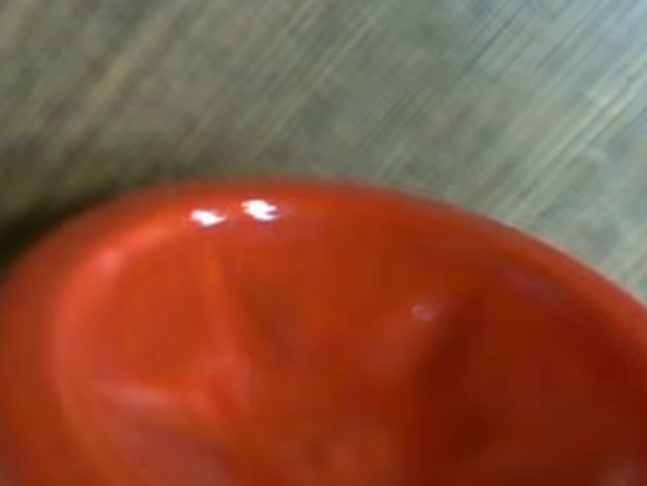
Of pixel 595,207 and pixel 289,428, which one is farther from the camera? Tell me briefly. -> Of pixel 289,428 and pixel 595,207, the more remote from the camera is pixel 595,207.
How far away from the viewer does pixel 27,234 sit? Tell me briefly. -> Along the camera's viewing axis, pixel 27,234 is 93 millimetres out.
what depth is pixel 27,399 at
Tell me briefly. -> The depth of pixel 27,399 is 77 millimetres.
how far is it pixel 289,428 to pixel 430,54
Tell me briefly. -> In the real scene, pixel 289,428 and pixel 430,54 are separated by 41 millimetres, point to point.
